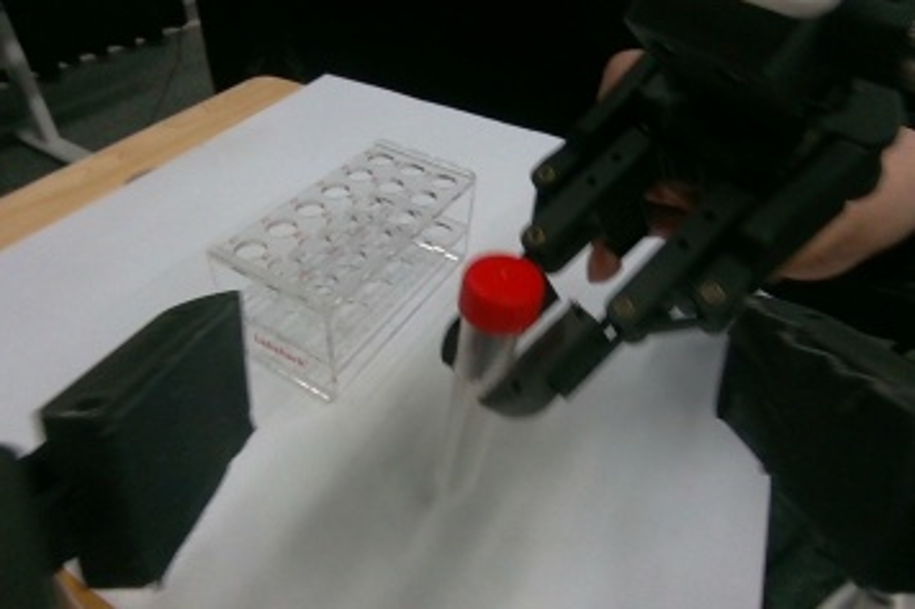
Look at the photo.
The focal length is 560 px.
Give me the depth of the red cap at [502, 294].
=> Roughly 13.8 cm.
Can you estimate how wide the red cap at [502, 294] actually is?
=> Roughly 2.1 cm.
